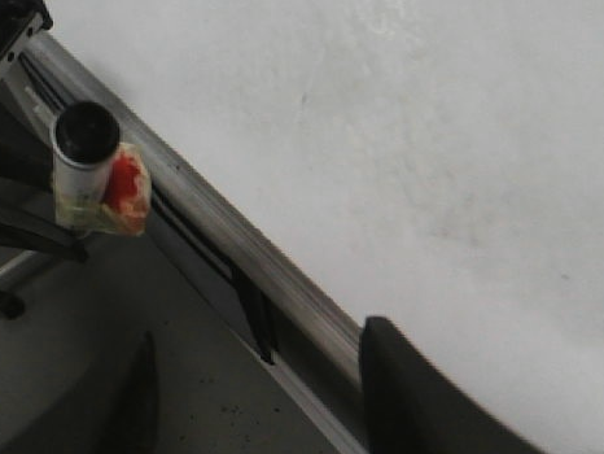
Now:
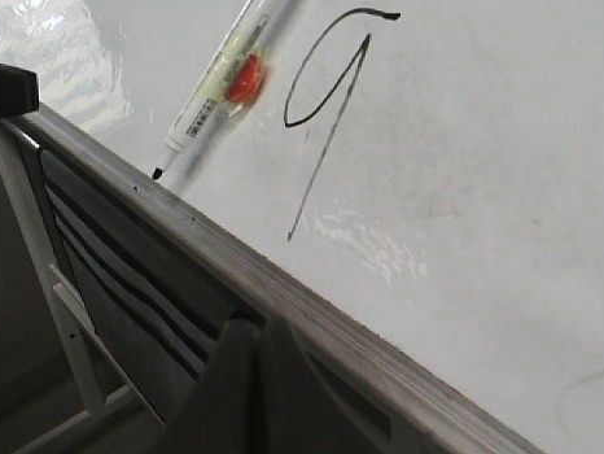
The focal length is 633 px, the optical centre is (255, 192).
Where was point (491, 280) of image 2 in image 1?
[507, 327]
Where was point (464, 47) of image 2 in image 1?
[505, 30]
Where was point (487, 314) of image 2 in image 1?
[499, 361]
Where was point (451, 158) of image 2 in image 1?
[475, 175]
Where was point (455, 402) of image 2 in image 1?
hidden
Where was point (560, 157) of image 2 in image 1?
out of view
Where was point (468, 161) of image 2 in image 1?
[495, 184]
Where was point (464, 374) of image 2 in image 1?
hidden
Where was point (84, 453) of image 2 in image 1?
[90, 248]
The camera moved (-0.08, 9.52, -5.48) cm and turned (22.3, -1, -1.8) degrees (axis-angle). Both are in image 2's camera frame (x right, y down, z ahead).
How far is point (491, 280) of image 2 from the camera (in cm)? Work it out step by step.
Same point in image 1: (507, 327)
Lens distortion: small
Without the rotation = (507, 327) rotated by (-22.3, 1, 1.8) degrees = (559, 638)
Disparity in y = 638 - 280 = 358 px
Pixels from centre = 638 - 192 = 446 px
Depth = (focal length * move down - pixels from centre * move ahead) / disparity = (633 * 9.52 - 446 * (-5.48)) / 358 = (6026.16 - (-2444.08)) / 358 = 8470.24 / 358 = 23.7 cm
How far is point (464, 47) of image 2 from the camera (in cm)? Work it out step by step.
Same point in image 1: (505, 30)
Lens distortion: small
Without the rotation = (505, 30) rotated by (-22.3, 1, 1.8) degrees = (514, 288)
Disparity in y = 288 - 47 = 241 px
Pixels from centre = 288 - 192 = 96 px
Depth = (focal length * move down - pixels from centre * move ahead) / disparity = (633 * 9.52 - 96 * (-5.48)) / 241 = (6026.16 - (-526.08)) / 241 = 6552.24 / 241 = 27.2 cm
